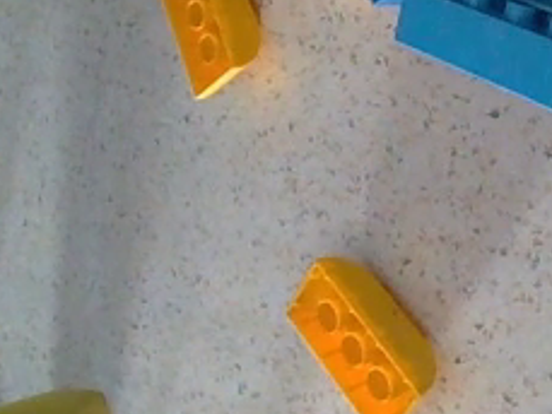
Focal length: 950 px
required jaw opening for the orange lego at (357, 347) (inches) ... 1.5
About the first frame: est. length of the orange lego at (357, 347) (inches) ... 2.5
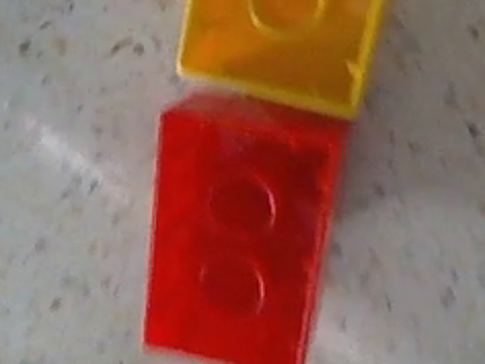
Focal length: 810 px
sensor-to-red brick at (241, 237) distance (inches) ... 5.7
